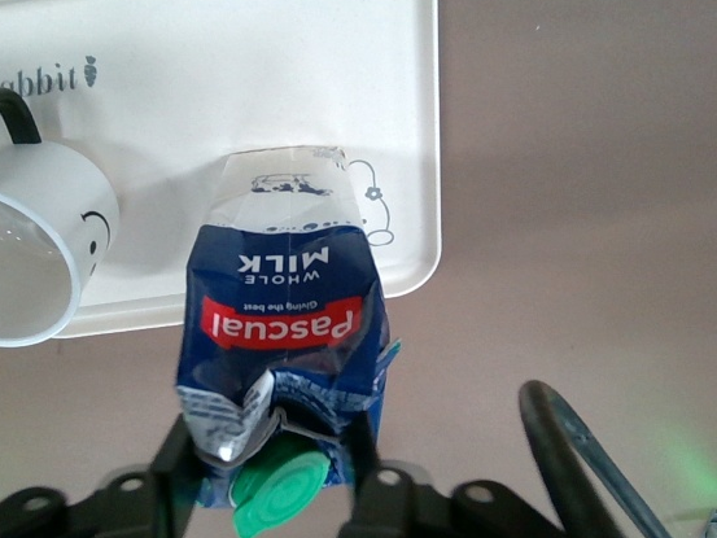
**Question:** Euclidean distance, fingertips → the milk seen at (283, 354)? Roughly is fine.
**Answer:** 2in

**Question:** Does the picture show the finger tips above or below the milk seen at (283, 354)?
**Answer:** below

